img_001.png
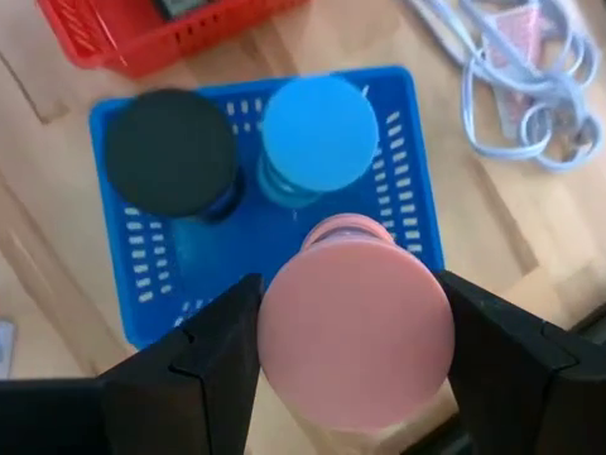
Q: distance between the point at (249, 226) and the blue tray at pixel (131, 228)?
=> approximately 7.0 centimetres
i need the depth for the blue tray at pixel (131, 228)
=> approximately 19.2 centimetres
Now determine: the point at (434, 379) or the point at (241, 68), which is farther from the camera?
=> the point at (241, 68)
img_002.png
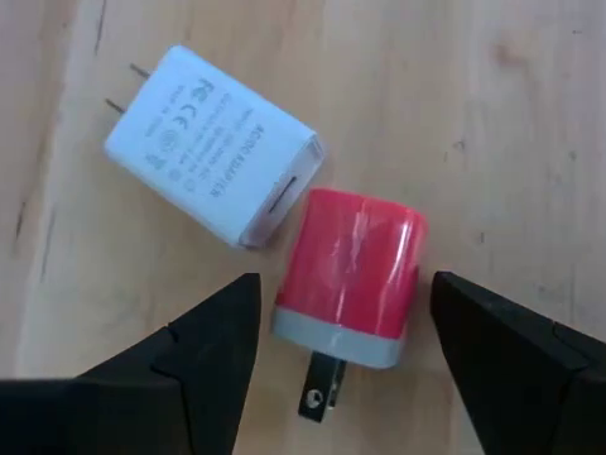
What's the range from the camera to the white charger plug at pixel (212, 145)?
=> approximately 10.2 centimetres
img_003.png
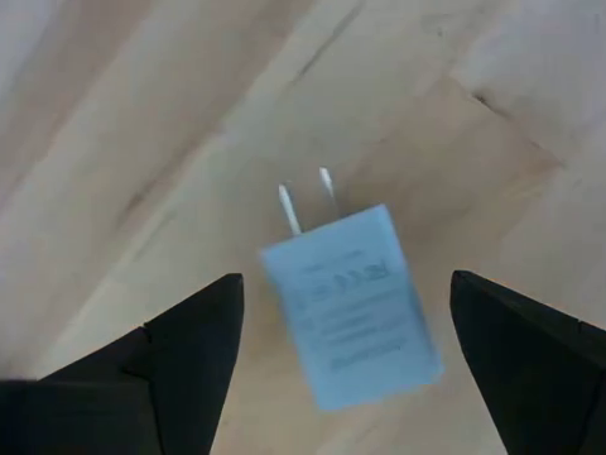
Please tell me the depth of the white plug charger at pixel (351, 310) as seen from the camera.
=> approximately 11.0 centimetres
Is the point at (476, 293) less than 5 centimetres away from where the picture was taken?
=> no
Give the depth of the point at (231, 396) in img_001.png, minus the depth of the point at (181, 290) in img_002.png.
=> -4.9 centimetres
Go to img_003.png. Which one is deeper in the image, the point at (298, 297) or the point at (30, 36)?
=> the point at (30, 36)
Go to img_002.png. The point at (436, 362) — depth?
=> approximately 10.5 centimetres
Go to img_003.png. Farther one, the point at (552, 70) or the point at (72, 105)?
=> the point at (72, 105)
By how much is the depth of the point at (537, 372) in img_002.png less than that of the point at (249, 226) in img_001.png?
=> 18.0 centimetres
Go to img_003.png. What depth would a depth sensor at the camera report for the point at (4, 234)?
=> approximately 15.4 centimetres
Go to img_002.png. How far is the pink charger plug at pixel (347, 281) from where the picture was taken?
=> approximately 8.3 centimetres
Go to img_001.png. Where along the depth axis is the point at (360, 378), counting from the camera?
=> approximately 8.5 centimetres
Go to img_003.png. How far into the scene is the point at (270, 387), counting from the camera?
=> approximately 13.7 centimetres
